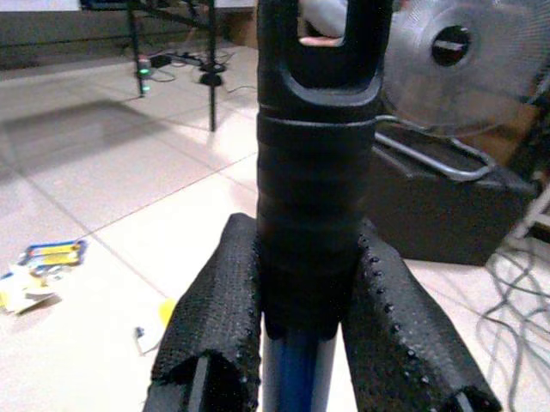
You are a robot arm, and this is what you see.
- How far is the point at column 363, row 312 from where the picture was taken? Give it in cm. Answer in a sentence.
- The z-distance from the camera to the point at column 363, row 312 is 6.9 cm.
- I want to know how far the point at column 67, row 199 is from the camera. Give it in cm. Answer in a sentence.
- Looking through the camera, the point at column 67, row 199 is about 113.6 cm away.
- How much distance separates the camera from the point at column 513, row 202? Give it in cm. Answer in a sentence.
- Looking through the camera, the point at column 513, row 202 is about 100.3 cm away.
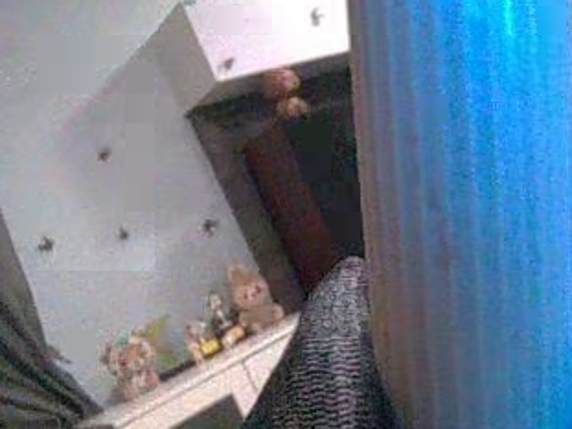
- How far is the point at column 473, row 120 from where the picture was taken? Give it in cm. Answer in a sentence.
- The z-distance from the camera to the point at column 473, row 120 is 6.2 cm.
- I want to know how far the point at column 348, row 358 is from the camera. Give it in cm. Answer in a sentence.
- Looking through the camera, the point at column 348, row 358 is about 7.1 cm away.
- How much distance separates the camera from the point at column 405, row 26? Give it in cm. Answer in a sentence.
- Looking through the camera, the point at column 405, row 26 is about 6.3 cm away.
